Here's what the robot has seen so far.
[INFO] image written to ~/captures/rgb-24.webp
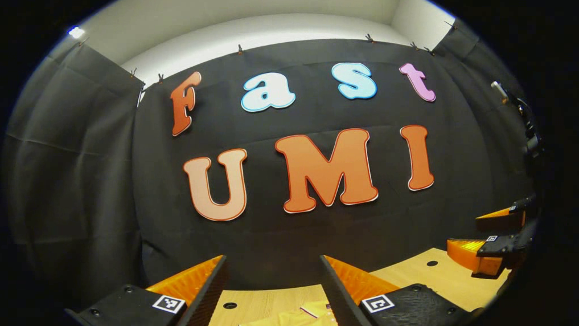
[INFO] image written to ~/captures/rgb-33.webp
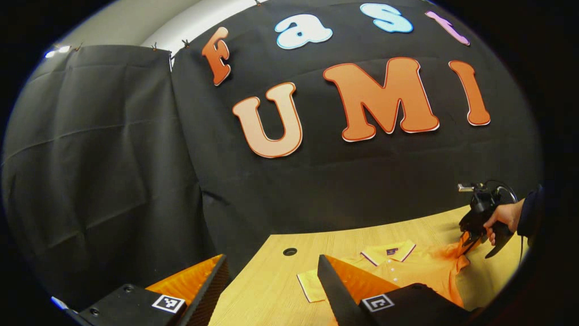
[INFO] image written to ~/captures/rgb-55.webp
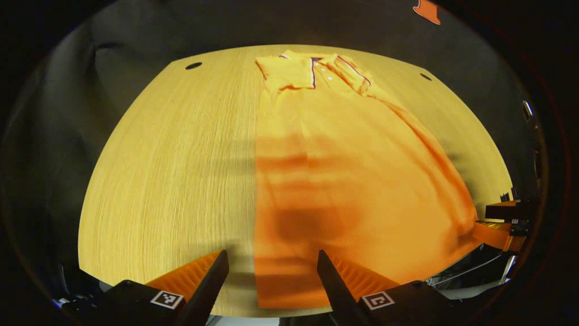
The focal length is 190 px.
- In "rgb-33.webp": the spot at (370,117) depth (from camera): 57.4 centimetres
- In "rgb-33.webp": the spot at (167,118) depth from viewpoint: 80.0 centimetres
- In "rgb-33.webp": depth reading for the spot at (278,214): 74.4 centimetres
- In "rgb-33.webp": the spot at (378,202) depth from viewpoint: 63.6 centimetres
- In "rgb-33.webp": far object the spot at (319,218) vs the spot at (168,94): the spot at (168,94)
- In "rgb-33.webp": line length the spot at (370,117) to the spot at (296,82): 30.4 centimetres
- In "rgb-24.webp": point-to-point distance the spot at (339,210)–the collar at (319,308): 43.6 centimetres
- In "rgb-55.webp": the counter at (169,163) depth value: 23.2 centimetres
